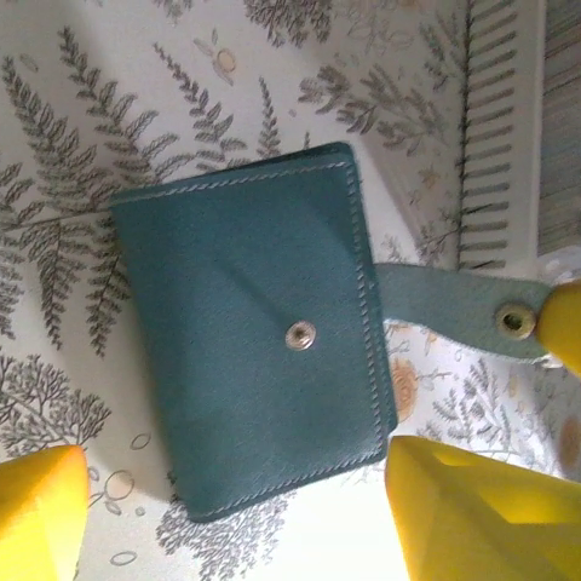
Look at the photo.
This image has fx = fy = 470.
the white rack at [538, 121] fingertip range: 222 millimetres.
